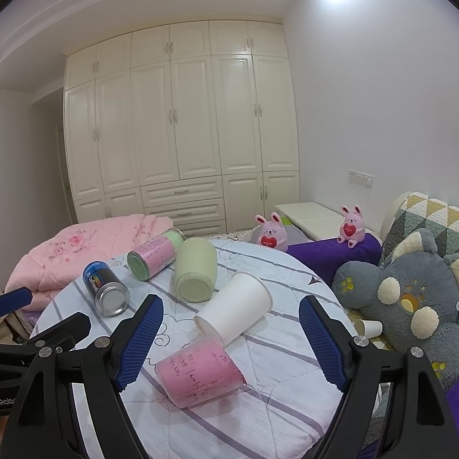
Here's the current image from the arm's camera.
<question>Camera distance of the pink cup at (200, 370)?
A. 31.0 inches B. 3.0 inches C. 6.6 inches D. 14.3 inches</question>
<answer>C</answer>
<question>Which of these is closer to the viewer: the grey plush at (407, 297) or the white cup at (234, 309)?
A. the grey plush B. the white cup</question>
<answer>B</answer>
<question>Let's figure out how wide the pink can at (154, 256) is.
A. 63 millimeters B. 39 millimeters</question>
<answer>A</answer>
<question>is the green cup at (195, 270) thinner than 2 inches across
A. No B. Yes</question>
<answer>A</answer>
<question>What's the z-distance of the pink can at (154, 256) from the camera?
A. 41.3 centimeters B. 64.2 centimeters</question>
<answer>A</answer>
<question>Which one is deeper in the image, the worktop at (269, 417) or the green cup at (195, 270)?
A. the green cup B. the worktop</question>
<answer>A</answer>
